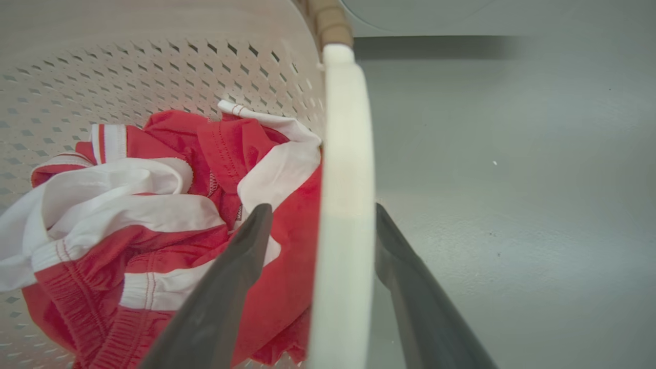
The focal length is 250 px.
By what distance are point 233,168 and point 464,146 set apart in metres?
0.180

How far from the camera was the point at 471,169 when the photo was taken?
197mm

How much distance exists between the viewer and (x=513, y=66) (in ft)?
0.665

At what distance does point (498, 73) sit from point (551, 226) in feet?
0.427

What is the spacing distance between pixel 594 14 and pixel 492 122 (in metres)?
0.137

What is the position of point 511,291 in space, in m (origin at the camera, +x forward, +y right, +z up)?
(0.179, 0.133, -0.064)

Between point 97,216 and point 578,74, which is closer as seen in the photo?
point 97,216

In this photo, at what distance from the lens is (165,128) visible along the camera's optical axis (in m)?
0.202

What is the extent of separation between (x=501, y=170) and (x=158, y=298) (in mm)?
250

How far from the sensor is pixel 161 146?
195mm

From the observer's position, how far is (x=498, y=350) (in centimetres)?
17.3

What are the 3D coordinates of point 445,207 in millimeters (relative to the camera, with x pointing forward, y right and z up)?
(196, 91, -3)

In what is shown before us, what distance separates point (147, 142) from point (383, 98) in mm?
196

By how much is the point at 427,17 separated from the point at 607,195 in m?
0.195

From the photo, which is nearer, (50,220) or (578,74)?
(50,220)

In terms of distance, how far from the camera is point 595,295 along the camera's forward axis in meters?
0.168

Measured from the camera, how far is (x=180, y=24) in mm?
166

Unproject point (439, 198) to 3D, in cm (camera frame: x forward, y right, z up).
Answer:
(19.8, 8.8, 0.5)

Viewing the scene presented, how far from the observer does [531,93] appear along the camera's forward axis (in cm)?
19.7

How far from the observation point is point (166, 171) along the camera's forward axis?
177mm
